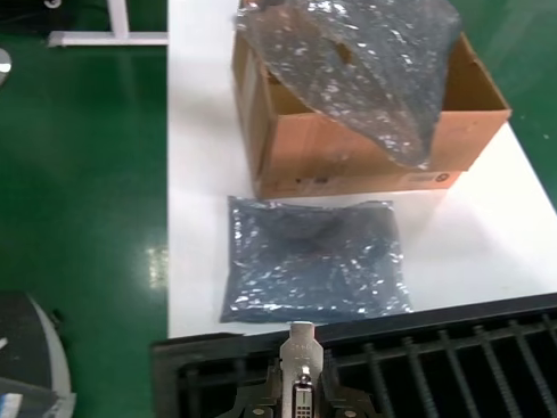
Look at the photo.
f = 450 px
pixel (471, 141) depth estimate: 58.8 cm
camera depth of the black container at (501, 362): 43.9 cm
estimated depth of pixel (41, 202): 131.9 cm
